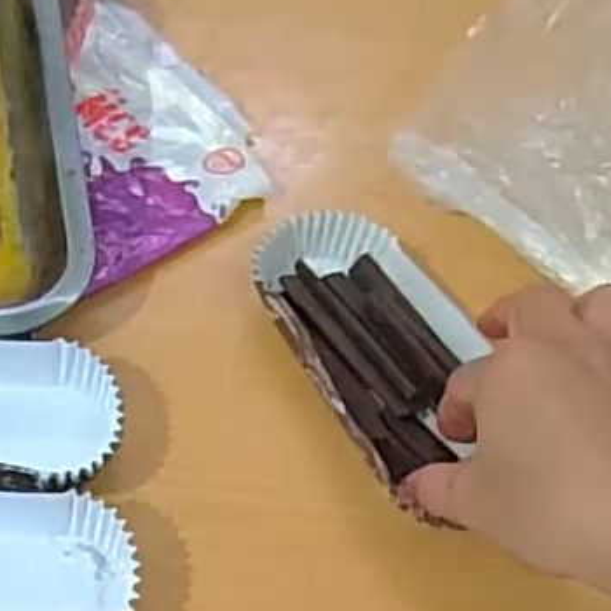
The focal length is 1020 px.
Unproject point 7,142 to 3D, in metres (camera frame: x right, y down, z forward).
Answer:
(-0.135, -0.074, 0.449)

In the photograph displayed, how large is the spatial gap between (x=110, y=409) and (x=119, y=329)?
5.8cm

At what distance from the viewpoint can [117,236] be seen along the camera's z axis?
45.4cm

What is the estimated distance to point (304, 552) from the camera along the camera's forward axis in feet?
1.288

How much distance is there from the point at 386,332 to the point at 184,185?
0.391 ft

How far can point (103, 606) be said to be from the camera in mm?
366

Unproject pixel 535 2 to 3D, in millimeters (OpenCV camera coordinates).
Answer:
(100, -135, 479)

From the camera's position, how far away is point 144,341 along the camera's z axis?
43.3cm

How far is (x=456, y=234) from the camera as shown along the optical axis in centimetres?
49.3

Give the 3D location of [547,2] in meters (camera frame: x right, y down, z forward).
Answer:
(0.105, -0.134, 0.477)

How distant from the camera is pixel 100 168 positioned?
1.571 feet

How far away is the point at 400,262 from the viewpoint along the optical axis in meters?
0.454

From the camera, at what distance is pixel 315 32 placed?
1.940ft

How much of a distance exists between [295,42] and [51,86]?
0.181 meters

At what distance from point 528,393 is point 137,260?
0.620ft

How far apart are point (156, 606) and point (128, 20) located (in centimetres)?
31.8

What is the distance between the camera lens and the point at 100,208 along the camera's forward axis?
0.463 meters
